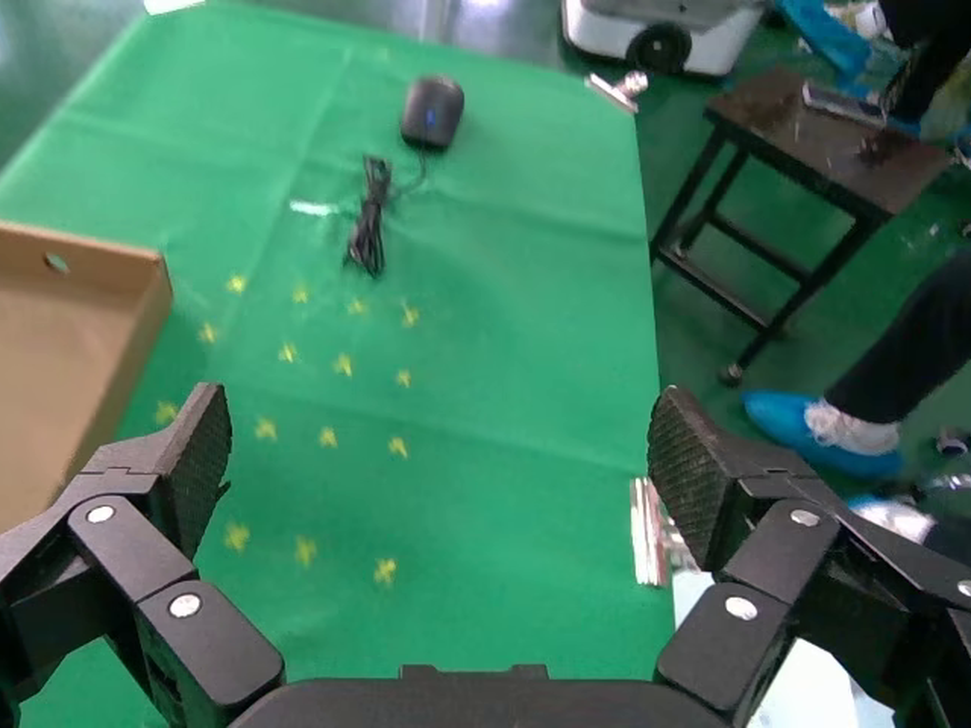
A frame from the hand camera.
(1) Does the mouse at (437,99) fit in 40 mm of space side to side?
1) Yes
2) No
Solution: 2) No
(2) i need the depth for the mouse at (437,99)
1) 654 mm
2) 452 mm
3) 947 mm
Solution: 1) 654 mm
